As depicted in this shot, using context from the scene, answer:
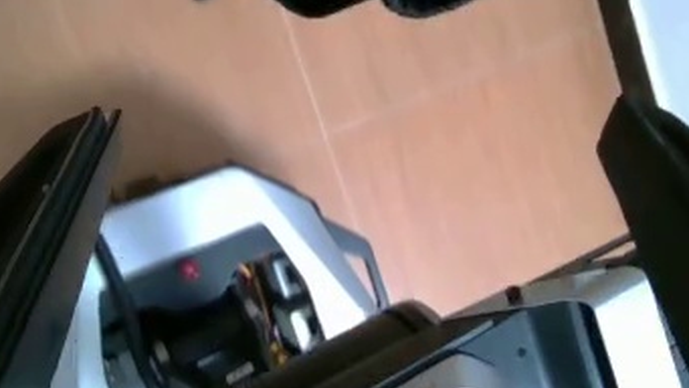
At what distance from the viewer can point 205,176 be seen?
3.314 ft

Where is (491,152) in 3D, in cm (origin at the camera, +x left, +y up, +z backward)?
(-33.1, 9.8, -153.0)

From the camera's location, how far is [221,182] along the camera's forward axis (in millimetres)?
1018

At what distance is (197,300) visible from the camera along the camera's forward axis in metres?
1.026

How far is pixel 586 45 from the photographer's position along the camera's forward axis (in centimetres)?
164.0

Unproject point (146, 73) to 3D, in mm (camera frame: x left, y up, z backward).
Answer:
(369, 224, -1200)

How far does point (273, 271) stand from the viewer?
3.608ft

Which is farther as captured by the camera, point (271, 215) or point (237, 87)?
point (237, 87)

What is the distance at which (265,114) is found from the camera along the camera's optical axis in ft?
4.264

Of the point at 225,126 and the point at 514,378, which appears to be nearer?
the point at 514,378

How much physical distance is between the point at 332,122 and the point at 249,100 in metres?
0.181

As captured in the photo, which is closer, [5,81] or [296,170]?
[5,81]

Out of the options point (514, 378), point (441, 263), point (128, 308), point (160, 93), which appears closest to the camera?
point (514, 378)

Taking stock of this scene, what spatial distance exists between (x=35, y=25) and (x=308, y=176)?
1.896ft

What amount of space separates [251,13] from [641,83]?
99.2 cm

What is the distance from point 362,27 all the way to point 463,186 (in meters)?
0.420

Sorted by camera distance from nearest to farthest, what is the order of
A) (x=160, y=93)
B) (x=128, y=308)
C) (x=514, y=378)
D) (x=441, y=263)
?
(x=514, y=378), (x=128, y=308), (x=160, y=93), (x=441, y=263)

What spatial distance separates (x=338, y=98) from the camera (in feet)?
4.475

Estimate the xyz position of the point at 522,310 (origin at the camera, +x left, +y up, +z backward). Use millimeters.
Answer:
(-112, -73, -437)

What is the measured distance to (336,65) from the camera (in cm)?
135.9

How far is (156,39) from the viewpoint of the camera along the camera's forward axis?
1.204 meters

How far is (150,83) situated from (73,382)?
0.546m

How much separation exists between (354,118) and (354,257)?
1.112ft
